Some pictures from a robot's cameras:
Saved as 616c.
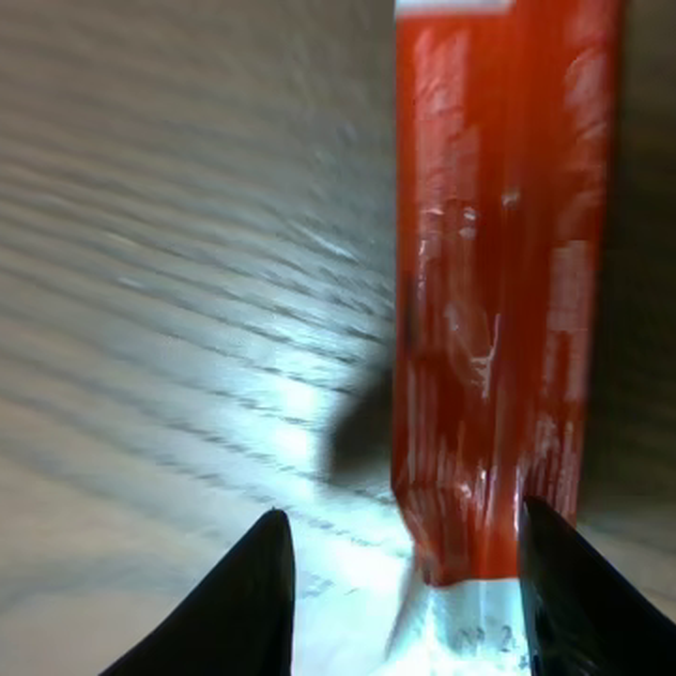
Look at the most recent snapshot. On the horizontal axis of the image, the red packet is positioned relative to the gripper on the right.
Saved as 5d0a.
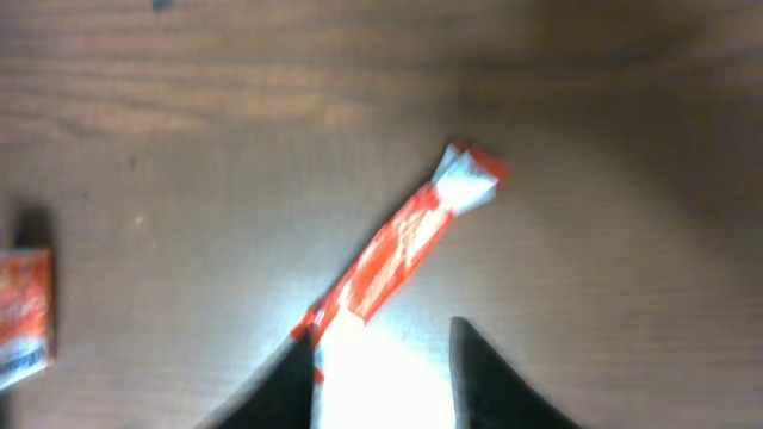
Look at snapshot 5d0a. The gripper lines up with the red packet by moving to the left.
